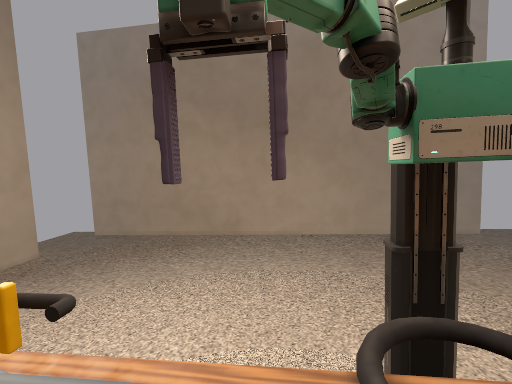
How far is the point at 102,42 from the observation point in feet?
15.040

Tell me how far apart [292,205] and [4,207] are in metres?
3.901

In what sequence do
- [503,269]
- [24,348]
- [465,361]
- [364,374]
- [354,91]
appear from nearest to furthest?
[364,374] → [354,91] → [465,361] → [24,348] → [503,269]

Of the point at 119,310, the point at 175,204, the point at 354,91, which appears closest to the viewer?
the point at 354,91

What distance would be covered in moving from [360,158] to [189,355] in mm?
3638

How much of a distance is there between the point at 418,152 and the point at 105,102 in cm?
529.1

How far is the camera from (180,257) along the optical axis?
3.489 meters

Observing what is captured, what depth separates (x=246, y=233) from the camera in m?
4.561

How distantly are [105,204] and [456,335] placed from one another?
5.381 m

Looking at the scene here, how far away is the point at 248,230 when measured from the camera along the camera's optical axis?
4.552 metres

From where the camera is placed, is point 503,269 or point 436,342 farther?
point 503,269

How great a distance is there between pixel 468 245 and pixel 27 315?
489.7cm

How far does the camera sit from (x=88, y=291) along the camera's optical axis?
2.576 m

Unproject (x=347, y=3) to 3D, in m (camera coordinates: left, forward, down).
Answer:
(-0.111, 0.321, -0.228)

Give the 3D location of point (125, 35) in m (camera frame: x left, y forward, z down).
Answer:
(2.220, 4.520, -2.663)

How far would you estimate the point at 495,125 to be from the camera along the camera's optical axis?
1.850 ft

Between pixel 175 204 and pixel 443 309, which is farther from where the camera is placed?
pixel 175 204

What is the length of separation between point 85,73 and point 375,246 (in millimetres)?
5534

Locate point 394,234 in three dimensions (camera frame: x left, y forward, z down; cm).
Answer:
(-42.9, 82.2, 13.2)

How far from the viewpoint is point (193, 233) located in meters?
4.688

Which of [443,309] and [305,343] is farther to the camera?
[305,343]

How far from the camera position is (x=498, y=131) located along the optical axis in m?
0.564

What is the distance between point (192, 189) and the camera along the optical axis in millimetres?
4616
